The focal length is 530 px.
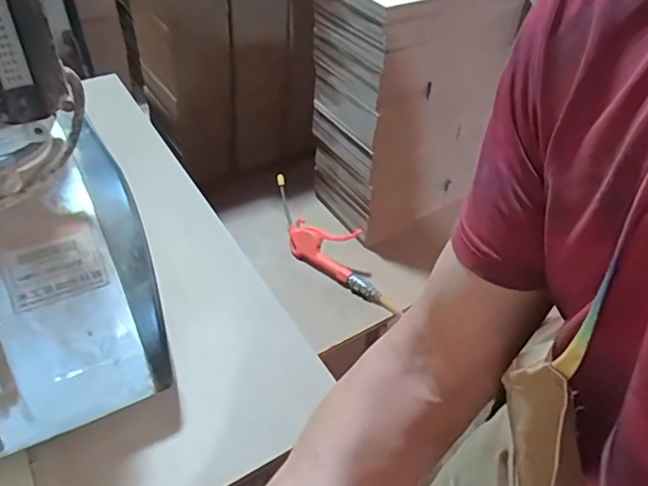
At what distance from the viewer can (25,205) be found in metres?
0.472

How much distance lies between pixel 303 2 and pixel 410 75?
254 mm

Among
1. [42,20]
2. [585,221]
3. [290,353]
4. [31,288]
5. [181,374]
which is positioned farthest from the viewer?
[290,353]

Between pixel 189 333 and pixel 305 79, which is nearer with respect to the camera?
pixel 189 333

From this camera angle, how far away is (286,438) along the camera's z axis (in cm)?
54.6

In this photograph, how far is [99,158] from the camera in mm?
560

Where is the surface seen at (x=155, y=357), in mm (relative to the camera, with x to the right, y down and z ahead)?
(-161, 110, 509)

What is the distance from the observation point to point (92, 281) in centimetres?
47.8

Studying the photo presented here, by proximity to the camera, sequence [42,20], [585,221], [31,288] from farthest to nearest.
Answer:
[31,288] > [42,20] > [585,221]

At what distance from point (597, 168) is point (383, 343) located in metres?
0.227

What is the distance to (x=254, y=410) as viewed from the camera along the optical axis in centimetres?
56.1

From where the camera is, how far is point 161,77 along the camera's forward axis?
1064mm

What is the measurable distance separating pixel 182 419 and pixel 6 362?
0.555ft

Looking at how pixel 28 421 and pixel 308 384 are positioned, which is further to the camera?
pixel 308 384

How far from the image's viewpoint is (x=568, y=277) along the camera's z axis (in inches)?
10.53

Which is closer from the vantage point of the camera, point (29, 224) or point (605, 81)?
point (605, 81)

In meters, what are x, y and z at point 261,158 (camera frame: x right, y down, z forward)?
(-0.118, -0.159, 1.007)

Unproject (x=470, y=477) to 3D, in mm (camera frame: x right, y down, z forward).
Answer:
(166, 266, 603)

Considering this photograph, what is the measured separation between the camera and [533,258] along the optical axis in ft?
0.967

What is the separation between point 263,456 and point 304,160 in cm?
67.1

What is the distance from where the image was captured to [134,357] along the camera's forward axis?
49.2cm

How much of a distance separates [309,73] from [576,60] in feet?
2.545

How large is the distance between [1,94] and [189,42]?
1.656 ft
